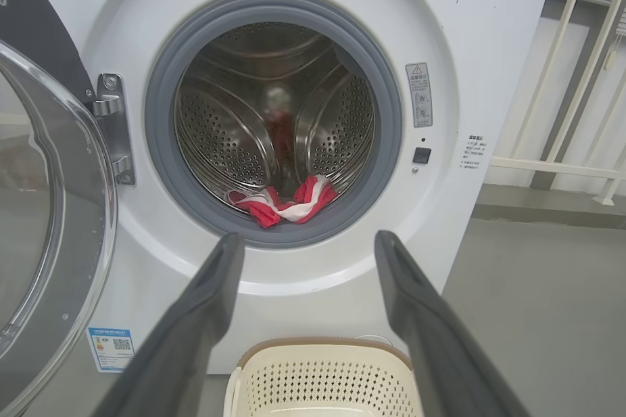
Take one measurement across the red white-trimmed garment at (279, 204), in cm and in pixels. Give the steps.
True size: about 15.5 cm
Edge pixels: (247, 210), (336, 194)
Apparent size = sqrt((336 - 247)^2 + (210 - 194)^2) = 90 px
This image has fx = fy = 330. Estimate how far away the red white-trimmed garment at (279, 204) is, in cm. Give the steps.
Distance = focal length * true size / apparent size = 330 * 15.5 / 90 = 56.8 cm
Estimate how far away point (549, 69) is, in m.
1.320
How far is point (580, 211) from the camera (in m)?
1.490
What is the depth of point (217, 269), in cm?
9.1
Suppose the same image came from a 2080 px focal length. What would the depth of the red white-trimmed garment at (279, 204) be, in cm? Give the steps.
Distance = focal length * true size / apparent size = 2080 * 15.5 / 90 = 358.2 cm
